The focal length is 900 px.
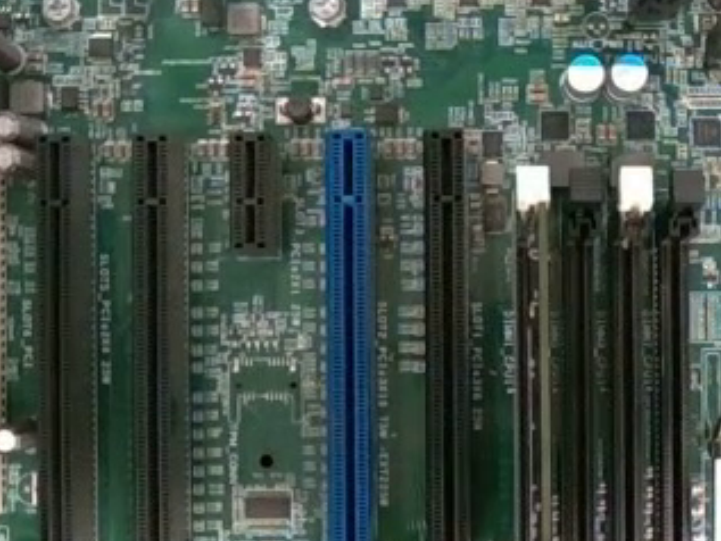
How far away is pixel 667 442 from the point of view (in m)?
0.184

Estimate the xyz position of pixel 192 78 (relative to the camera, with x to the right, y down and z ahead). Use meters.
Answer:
(-0.036, -0.042, 0.208)

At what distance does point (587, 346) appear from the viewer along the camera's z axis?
0.188 m

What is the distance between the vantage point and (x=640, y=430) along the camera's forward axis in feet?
0.607

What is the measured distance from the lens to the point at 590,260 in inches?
7.48

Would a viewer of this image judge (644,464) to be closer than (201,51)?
Yes

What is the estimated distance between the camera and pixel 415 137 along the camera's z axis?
0.658 feet

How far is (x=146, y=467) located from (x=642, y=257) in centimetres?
11.4

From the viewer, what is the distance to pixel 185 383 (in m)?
0.199

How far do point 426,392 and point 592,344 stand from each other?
0.037 metres

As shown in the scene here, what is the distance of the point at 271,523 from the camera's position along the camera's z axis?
19.6cm

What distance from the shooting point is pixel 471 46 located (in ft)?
0.660

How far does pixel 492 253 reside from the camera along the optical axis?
7.69 inches

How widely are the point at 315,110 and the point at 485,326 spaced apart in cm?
6.1

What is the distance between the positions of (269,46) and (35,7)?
0.173ft

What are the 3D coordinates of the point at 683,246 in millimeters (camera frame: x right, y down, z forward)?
(70, -5, 187)

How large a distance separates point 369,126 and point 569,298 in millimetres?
58

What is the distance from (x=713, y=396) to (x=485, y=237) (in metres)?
0.061

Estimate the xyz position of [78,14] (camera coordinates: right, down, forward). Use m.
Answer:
(-0.061, -0.056, 0.212)
